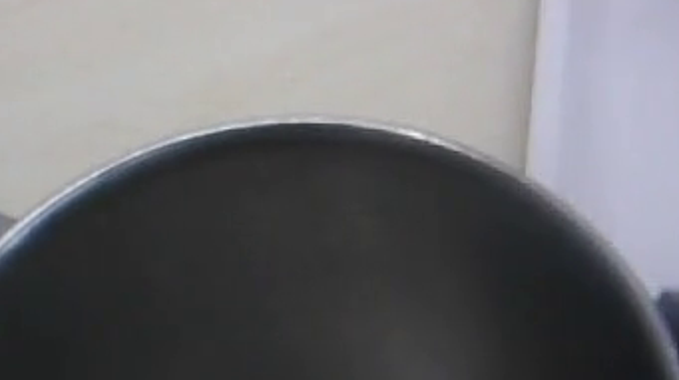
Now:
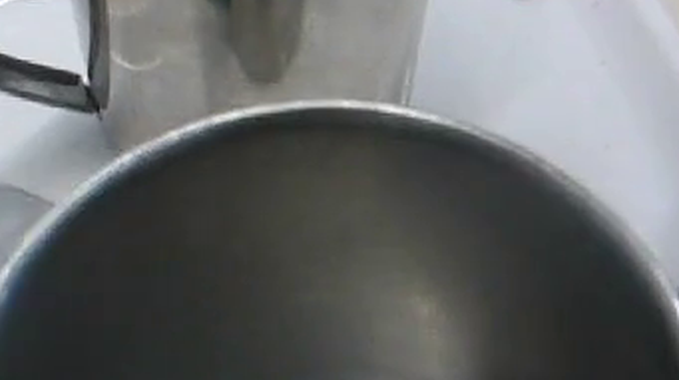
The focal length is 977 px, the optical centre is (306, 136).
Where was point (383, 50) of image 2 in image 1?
out of view
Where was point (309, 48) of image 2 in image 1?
out of view
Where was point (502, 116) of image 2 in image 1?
out of view
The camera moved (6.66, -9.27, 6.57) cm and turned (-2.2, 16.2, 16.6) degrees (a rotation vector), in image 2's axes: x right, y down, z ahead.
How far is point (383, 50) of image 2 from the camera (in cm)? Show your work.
In image 1: out of view, so can't triangulate
Estimated depth ≈ 19.3 cm
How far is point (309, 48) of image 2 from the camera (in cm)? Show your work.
In image 1: out of view, so can't triangulate
Estimated depth ≈ 18.4 cm
